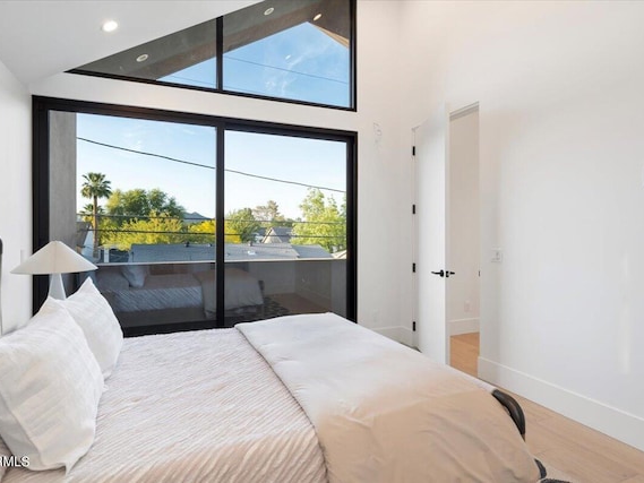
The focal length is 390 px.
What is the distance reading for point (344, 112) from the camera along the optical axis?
4.21 meters

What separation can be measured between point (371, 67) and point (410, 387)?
12.5ft

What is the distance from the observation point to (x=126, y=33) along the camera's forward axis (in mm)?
2428

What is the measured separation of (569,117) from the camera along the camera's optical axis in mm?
2652

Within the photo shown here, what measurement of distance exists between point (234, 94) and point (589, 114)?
2.89m

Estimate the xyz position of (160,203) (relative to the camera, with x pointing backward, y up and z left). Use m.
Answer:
(-3.43, 0.35, 1.46)

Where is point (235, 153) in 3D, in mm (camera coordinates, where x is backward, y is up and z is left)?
(-3787, 872, 852)

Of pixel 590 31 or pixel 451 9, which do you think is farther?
pixel 451 9

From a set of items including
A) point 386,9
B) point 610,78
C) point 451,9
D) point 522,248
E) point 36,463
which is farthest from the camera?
point 386,9

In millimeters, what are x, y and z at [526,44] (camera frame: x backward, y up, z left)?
(-2960, 1485, -1541)

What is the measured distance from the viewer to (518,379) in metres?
3.00

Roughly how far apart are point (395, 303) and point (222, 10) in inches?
131

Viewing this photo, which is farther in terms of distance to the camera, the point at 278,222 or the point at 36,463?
the point at 278,222

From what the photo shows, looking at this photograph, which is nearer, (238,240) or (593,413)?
(593,413)

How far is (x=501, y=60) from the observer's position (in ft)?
10.4

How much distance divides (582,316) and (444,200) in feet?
4.21

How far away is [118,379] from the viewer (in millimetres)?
1675

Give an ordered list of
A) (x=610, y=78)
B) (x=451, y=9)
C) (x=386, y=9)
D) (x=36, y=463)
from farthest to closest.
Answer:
(x=386, y=9) > (x=451, y=9) > (x=610, y=78) > (x=36, y=463)

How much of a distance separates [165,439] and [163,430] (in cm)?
6

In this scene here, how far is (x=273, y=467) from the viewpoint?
1173 millimetres

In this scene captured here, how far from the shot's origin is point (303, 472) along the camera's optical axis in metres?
1.20

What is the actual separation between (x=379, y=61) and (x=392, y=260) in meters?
2.26

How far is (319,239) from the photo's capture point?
4173 millimetres
